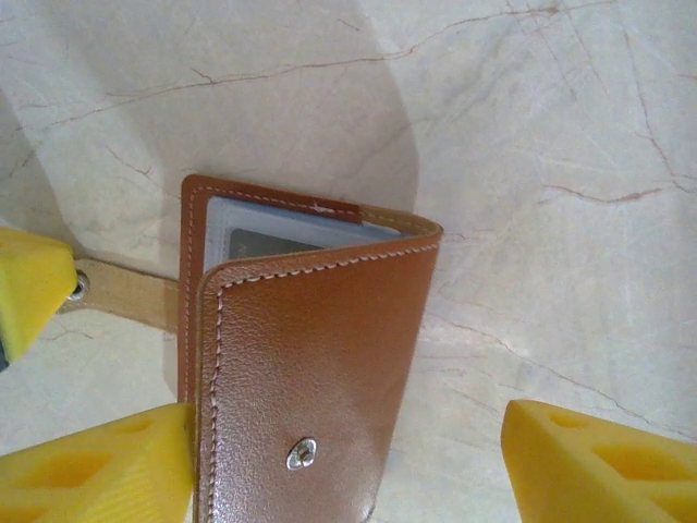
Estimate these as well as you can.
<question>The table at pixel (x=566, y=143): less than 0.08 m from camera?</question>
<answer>Nope.</answer>
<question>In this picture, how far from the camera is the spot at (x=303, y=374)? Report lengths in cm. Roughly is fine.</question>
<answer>9 cm.</answer>
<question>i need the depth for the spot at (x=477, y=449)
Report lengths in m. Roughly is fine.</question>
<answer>0.15 m.</answer>
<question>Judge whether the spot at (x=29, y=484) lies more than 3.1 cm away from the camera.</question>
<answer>Yep.</answer>
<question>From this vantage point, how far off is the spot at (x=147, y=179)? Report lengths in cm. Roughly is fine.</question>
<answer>15 cm.</answer>
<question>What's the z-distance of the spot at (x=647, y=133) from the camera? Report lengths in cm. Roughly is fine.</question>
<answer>11 cm.</answer>
